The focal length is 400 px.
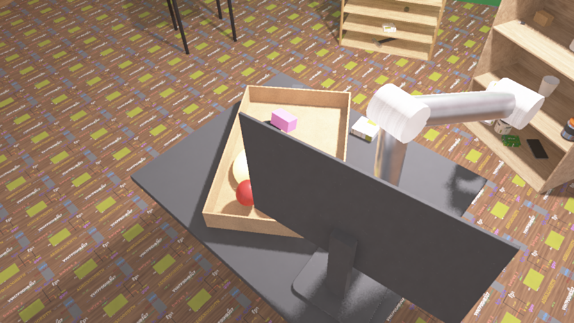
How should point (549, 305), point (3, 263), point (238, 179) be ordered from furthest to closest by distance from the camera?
point (3, 263) → point (549, 305) → point (238, 179)

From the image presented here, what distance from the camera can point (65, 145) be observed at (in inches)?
94.16

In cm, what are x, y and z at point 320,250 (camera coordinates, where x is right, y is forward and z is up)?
(9.6, 113.3, -25.6)

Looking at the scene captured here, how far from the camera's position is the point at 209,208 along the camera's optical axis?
120.9 cm

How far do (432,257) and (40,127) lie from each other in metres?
2.586

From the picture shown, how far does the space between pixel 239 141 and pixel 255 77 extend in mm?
1423

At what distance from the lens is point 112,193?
7.012ft

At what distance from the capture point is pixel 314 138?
1.440 meters

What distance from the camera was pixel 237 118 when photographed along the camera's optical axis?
1.436 meters

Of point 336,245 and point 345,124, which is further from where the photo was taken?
point 345,124

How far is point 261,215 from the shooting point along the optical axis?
1230 mm

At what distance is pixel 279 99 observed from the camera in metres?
1.569

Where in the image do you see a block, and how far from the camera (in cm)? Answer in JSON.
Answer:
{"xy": [284, 120], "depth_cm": 136.7}

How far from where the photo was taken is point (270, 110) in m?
1.552

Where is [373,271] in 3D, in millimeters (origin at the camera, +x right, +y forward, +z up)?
(196, 900, -250)

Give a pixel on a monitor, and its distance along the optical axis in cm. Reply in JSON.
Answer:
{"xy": [368, 233], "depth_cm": 81.2}

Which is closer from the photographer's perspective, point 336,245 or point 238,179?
point 336,245

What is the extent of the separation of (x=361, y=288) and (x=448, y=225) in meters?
0.474

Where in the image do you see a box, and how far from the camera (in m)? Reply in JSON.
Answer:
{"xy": [366, 129], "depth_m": 1.429}

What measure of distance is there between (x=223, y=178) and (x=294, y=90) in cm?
45.6
